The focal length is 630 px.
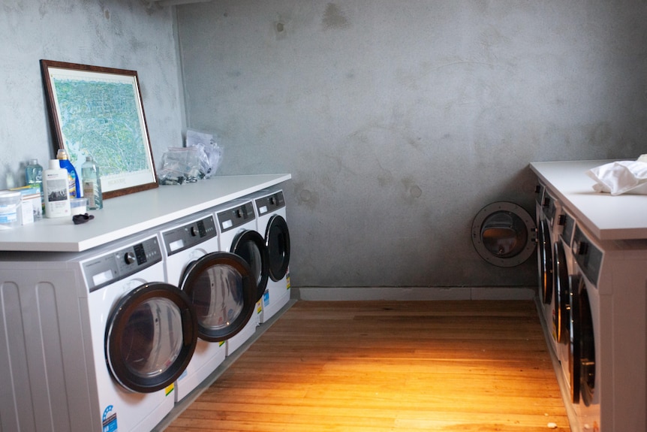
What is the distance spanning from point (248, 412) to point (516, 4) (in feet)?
9.51

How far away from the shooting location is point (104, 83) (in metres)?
3.58

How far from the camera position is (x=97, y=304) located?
7.25ft

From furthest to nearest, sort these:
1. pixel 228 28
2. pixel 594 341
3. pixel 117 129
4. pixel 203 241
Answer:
pixel 228 28, pixel 117 129, pixel 203 241, pixel 594 341

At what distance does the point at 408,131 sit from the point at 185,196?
162 centimetres

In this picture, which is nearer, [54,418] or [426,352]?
[54,418]

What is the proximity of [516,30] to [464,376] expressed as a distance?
86.5 inches

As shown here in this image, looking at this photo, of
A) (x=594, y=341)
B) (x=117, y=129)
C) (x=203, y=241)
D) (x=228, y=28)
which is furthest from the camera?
(x=228, y=28)

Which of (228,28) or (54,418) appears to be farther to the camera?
(228,28)

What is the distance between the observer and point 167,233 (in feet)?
9.02

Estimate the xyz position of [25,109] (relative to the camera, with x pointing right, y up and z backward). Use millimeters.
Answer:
(-1400, 500, -2977)

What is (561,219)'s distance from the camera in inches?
103

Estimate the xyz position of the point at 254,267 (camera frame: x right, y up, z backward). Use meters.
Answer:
(-0.41, -0.30, -3.76)

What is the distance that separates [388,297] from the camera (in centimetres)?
443

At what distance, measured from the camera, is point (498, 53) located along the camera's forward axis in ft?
13.2

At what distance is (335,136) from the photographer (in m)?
4.34

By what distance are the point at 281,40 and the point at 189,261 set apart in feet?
6.67

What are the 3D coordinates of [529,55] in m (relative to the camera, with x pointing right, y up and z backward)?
(1.29, 1.00, -3.98)

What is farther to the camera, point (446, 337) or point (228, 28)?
point (228, 28)

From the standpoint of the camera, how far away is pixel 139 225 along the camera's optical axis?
8.05 ft

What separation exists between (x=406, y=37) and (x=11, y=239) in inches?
111

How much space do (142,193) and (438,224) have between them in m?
1.94

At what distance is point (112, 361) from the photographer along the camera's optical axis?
2260 mm
